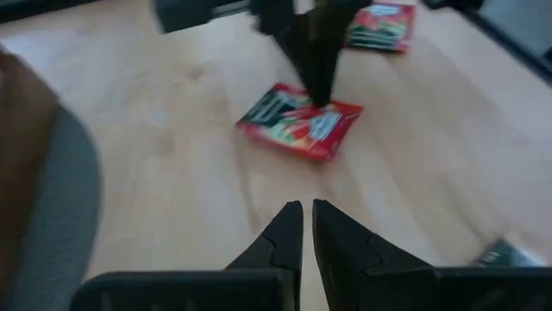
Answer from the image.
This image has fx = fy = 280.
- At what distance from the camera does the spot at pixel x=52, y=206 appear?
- Roughly 194mm
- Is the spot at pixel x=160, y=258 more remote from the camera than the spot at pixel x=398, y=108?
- Nope
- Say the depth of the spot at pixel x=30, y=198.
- Roughly 196mm
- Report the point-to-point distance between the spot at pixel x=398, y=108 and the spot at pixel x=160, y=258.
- Roughly 190mm
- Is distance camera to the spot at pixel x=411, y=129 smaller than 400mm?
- Yep
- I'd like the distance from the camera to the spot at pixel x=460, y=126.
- Roughly 190mm
